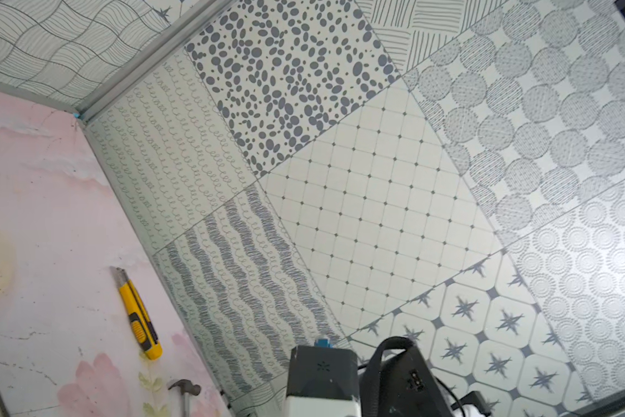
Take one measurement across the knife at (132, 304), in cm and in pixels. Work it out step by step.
Actual size ≈ 16.6 cm
Edges: (116, 268), (156, 359)
Apparent size = sqrt((156 - 116)^2 + (359 - 268)^2) = 99 px
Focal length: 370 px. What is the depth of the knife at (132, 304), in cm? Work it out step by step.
Distance = focal length * actual size / apparent size = 370 * 16.6 / 99 = 62.0 cm
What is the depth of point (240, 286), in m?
0.81
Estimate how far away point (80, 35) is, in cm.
68.0
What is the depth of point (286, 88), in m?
0.76
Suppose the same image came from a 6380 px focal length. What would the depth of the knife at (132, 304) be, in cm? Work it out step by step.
Distance = focal length * actual size / apparent size = 6380 * 16.6 / 99 = 1069.8 cm
